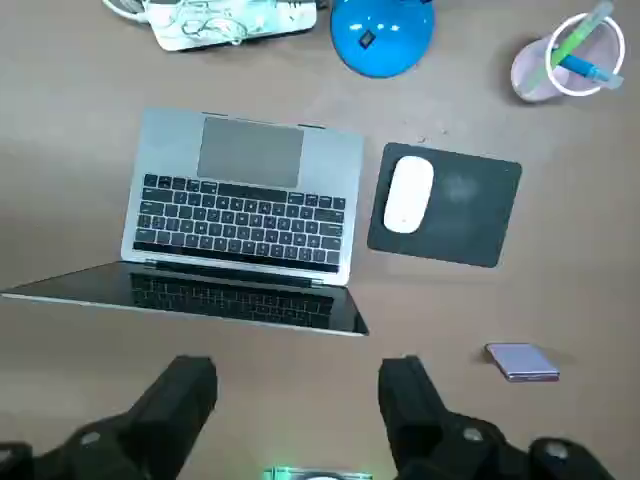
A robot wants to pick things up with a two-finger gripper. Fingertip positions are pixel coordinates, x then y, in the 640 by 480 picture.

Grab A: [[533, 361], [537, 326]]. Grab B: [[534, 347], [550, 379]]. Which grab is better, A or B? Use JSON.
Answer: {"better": "B", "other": "finger_hits_object"}

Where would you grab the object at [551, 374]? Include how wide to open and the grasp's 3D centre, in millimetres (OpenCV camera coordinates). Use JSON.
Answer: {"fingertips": [[493, 367], [551, 356]], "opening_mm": 88, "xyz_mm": [303, 179, 582]}

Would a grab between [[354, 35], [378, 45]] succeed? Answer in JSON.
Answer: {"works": true}

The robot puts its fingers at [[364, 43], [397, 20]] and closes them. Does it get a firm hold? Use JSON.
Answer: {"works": false, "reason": "finger_hits_object"}

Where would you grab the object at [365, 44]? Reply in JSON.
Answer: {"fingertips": [[355, 34], [374, 53]]}

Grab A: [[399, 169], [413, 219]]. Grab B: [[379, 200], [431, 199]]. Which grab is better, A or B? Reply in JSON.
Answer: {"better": "B", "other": "too_narrow"}

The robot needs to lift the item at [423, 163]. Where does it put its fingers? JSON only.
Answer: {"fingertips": [[381, 189], [431, 200]]}

